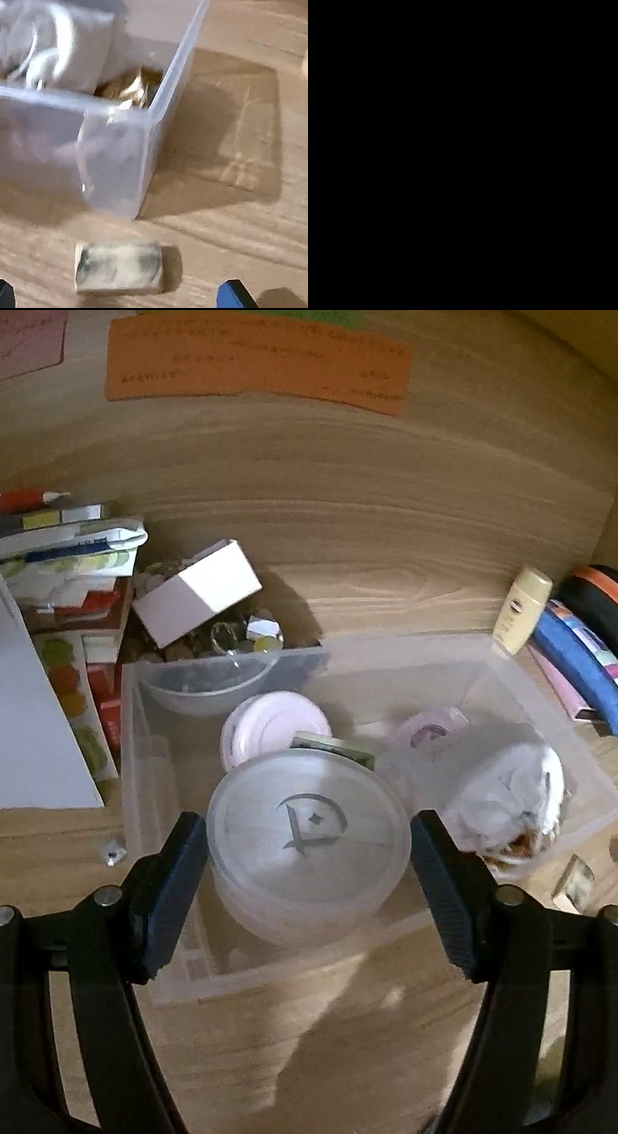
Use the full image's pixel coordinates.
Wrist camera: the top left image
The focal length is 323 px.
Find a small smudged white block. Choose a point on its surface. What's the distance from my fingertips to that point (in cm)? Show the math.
Where the fingertips would meet: at (116, 291), depth ≈ 12.9 cm
Small smudged white block: at (119, 269), depth ≈ 14.2 cm
Forward = object depth - fingertip depth = 14.2 - 12.9 = 1.3 cm
Right of the fingertips ≈ 0.1 cm
Down from the fingertips ≈ -0.7 cm
Distance = sqrt(forward^2 + right^2 + down^2) = sqrt(1.3^2 + 0.1^2 + (-0.7)^2) = 1.5 cm
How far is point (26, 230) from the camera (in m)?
0.17
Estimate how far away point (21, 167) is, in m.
0.17
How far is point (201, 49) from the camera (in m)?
0.28
